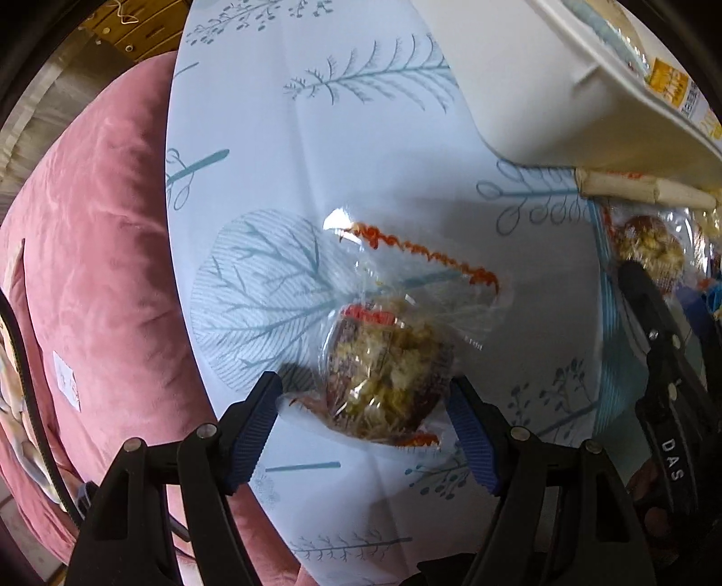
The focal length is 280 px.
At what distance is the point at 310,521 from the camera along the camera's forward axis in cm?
13.1

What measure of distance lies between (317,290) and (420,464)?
10.0 centimetres

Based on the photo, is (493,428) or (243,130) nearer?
(493,428)

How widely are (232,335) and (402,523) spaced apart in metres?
0.146

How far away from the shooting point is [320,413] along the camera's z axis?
101 millimetres

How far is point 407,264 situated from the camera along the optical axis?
11.2 cm

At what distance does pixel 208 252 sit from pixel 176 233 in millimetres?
24

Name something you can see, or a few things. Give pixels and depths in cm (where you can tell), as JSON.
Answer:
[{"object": "pink cushion", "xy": [90, 270]}, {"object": "tree-print tablecloth", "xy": [361, 148], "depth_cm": 10.7}]

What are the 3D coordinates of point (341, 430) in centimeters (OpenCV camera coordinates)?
(-0.7, 4.6, 9.5)

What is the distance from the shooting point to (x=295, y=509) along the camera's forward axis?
130 millimetres

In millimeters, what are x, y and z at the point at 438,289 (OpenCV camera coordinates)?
(33, -7, 112)

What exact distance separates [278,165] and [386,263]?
0.065 metres

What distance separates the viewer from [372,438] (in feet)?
0.303

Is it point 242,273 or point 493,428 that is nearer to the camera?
point 493,428

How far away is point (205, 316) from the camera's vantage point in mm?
118

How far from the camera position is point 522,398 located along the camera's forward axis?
116mm

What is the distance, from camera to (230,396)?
0.402 feet

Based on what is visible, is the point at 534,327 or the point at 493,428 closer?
the point at 493,428
